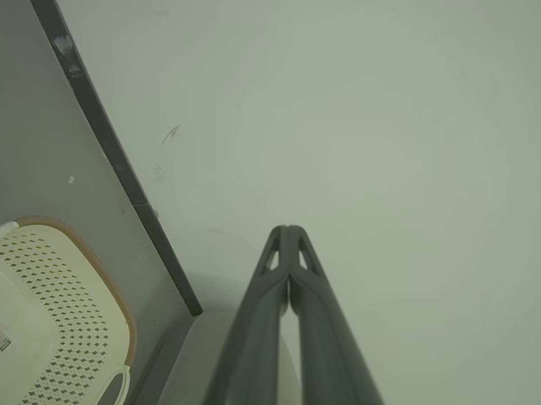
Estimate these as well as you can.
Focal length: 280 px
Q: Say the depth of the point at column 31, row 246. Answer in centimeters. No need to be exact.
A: Approximately 38 cm.
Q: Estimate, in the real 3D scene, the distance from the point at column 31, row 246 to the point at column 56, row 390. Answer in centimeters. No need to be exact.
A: approx 21 cm
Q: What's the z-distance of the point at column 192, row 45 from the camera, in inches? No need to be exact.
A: Approximately 19 in.
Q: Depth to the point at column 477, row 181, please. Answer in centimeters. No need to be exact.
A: About 52 cm.
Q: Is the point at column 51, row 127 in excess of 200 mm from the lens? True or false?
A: true
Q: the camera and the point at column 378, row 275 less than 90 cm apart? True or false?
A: true
